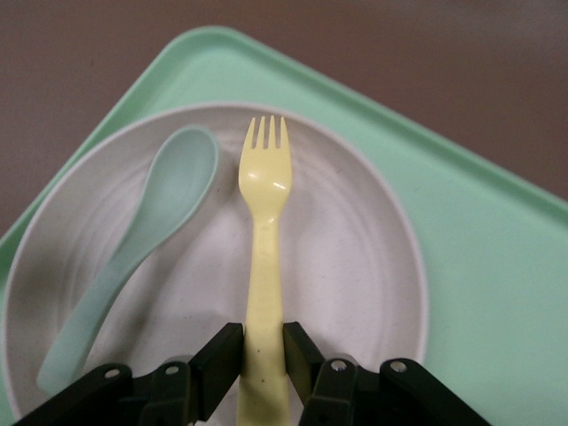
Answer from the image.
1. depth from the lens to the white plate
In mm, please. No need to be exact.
Roughly 180mm
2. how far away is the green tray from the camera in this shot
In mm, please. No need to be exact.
Roughly 190mm
